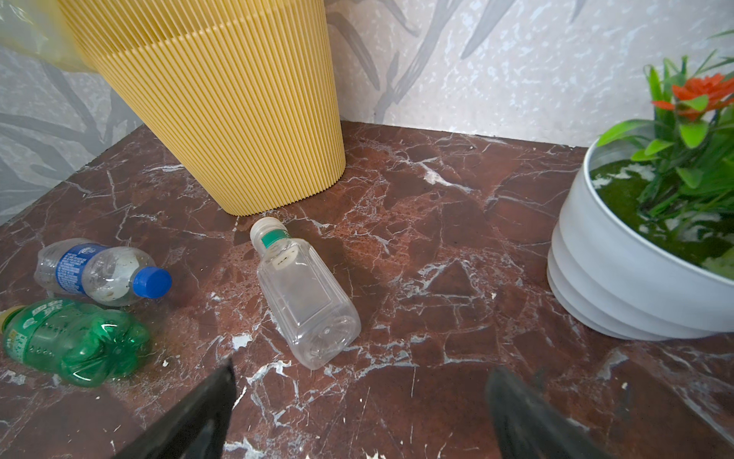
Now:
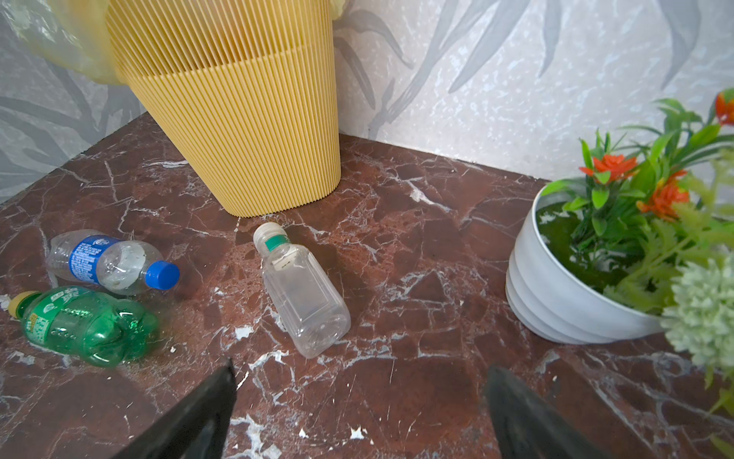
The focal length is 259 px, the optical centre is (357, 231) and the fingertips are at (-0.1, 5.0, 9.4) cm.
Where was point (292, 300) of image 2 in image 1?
[289, 302]
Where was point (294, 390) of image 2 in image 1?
[298, 407]
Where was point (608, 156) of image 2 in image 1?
[694, 80]
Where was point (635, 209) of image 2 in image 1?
out of view
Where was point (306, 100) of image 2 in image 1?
[296, 70]
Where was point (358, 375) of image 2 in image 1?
[372, 387]
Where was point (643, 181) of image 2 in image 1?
out of view
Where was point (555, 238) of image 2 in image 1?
[615, 204]
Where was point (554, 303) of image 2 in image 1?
[623, 287]
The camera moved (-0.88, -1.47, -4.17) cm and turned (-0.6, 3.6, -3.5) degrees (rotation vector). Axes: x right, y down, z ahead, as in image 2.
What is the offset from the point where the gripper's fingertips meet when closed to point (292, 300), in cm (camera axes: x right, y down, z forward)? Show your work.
Same point in image 1: (289, 302)
Lens distortion: small
Corrected for the turn = (289, 302) rotated by (0.6, -3.6, 3.5) degrees = (267, 296)
Parallax in x = 267 − 292 = -25 px
Pixels from centre = 267 − 357 = -90 px
Depth = (focal length × move right − pixels from centre × move ahead) ÷ parallax = (259 × (-0.88) − (-90) × (-4.17)) ÷ (-25) = (-227.92 − 375.3) ÷ (-25) = -603.22 ÷ (-25) = 24.1 cm
Right of the camera ≈ -6.1 cm
Down from the camera ≈ 6.1 cm
From the fingertips = (right, down, depth) − fingertips = (-6.1, 6.1, 24.1) − (-0.1, 5.0, 9.4) = (-6.0, 1.1, 14.7) cm
Would closing now pinch that exact spot? no
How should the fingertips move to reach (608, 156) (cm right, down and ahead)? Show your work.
Same point in image 1: (694, 80)
Lens distortion: small
Corrected for the turn = (694, 80) rotated by (0.6, -3.6, 3.5) degrees = (663, 107)
Parallax in x = 663 − 608 = 55 px
Pixels from centre = 663 − 357 = 306 px
Depth = (focal length × move right − pixels from centre × move ahead) ÷ parallax = (259 × (-0.88) − 306 × (-4.17)) ÷ 55 = (-227.92 − (-1276.02)) ÷ 55 = 1048.1 ÷ 55 = 19.1 cm
Right of the camera ≈ 18.6 cm
Down from the camera ≈ -5.2 cm
From the fingertips = (right, down, depth) − fingertips = (18.6, -5.2, 19.1) − (-0.1, 5.0, 9.4) = (18.7, -10.2, 9.7) cm
Would closing now pinch that exact spot? no
